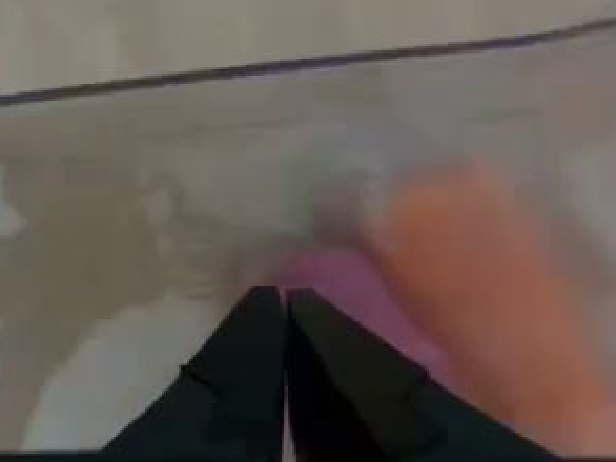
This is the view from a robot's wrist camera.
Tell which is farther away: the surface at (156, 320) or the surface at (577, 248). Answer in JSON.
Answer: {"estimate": "surface at (577, 248)"}
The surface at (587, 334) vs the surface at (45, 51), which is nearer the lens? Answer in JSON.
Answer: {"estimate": "surface at (45, 51)"}
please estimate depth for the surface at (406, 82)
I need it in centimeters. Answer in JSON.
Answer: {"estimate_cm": 25.5}
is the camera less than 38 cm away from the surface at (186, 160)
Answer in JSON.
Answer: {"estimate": true}
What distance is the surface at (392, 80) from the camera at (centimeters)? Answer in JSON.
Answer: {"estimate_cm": 25.2}
